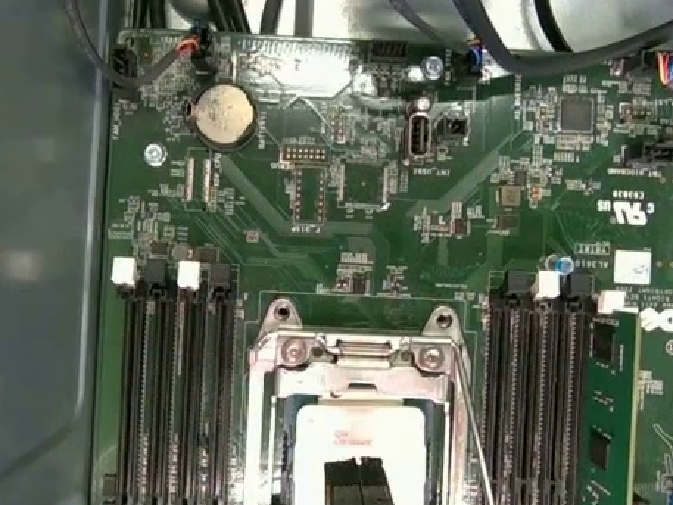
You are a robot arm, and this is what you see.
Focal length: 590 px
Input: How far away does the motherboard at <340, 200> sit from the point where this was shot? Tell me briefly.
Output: Its depth is about 8.0 in.
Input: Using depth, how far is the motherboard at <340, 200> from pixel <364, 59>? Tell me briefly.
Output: Best guess: 2.0 in.
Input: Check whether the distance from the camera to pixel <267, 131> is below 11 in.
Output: yes
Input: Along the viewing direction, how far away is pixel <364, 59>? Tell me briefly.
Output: Close to 8.0 in.
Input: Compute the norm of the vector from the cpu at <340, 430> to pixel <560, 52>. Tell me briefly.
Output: Roughly 5.9 in in a straight line.
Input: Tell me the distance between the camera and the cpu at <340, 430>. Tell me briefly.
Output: Looks like 7.6 in.
